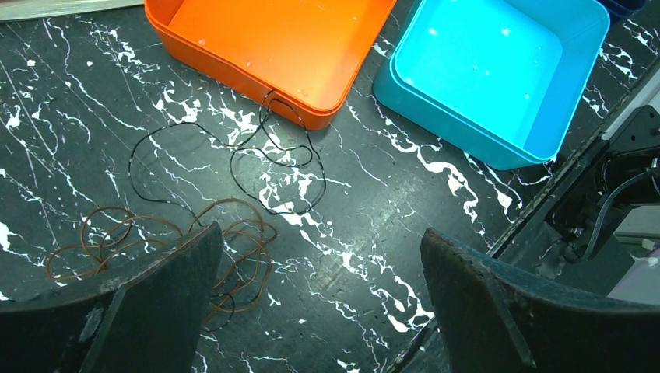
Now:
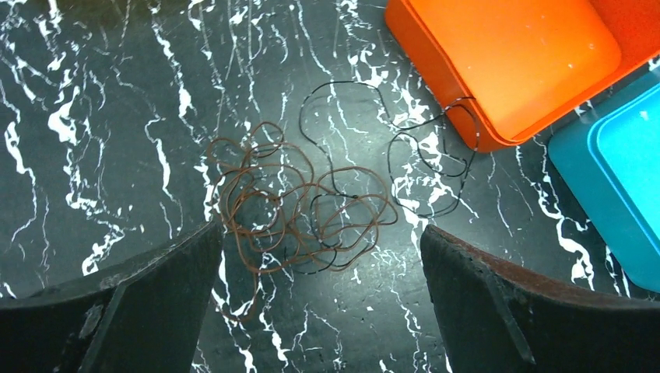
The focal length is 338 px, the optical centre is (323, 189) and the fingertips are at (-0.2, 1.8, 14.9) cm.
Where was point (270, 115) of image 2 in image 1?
[105, 198]
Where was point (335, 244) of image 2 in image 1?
[237, 283]
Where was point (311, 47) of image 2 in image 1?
[111, 113]
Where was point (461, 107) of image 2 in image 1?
[275, 101]
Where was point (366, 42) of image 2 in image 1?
[163, 82]
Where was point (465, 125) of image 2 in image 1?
[290, 114]
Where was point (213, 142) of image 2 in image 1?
[56, 256]
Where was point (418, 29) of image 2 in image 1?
[197, 52]
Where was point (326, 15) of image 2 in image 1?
[109, 75]
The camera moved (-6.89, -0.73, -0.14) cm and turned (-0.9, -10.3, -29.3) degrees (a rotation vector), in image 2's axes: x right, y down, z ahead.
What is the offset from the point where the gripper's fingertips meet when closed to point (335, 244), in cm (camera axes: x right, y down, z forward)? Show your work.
Match in image 1: (237, 283)
Lens distortion: small
With the camera's turn undone = (237, 283) rotated by (0.9, 10.3, 29.3) degrees = (265, 237)
Shift in x = 265 - 335 = -70 px
Pixels from centre = 265 - 323 = -58 px
Depth = (focal length * move right - pixels from centre * move ahead) / shift = (338 * (-6.89) - (-58) * (-0.14)) / (-70) = (-2328.82 - 8.12) / (-70) = -2336.94 / (-70) = 33.4 cm
Right of the camera = (x - centre x) * depth / focal length = (335 - 323) * 33.4 / 338 = 1.2 cm
Down from the camera = (y - centre y) * depth / focal length = (244 - 189) * 33.4 / 338 = 5.4 cm
From the fingertips = (right, down, depth) - fingertips = (1.2, 5.4, 33.4) - (-0.2, 1.8, 14.9) = (1.4, 3.6, 18.5) cm
Between the fingers? no
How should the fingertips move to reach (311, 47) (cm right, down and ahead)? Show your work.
Match in image 1: (111, 113)
Lens distortion: small
With the camera's turn undone = (111, 113) rotated by (0.9, 10.3, 29.3) degrees = (243, 41)
Shift in x = 243 - 311 = -68 px
Pixels from centre = 243 - 323 = -80 px
Depth = (focal length * move right - pixels from centre * move ahead) / shift = (338 * (-6.89) - (-80) * (-0.14)) / (-68) = (-2328.82 - 11.2) / (-68) = -2340.02 / (-68) = 34.4 cm
Right of the camera = (x - centre x) * depth / focal length = (311 - 323) * 34.4 / 338 = -1.2 cm
Down from the camera = (y - centre y) * depth / focal length = (47 - 189) * 34.4 / 338 = -14.5 cm
From the fingertips = (right, down, depth) - fingertips = (-1.2, -14.5, 34.4) - (-0.2, 1.8, 14.9) = (-1.0, -16.3, 19.5) cm
Between the fingers? no
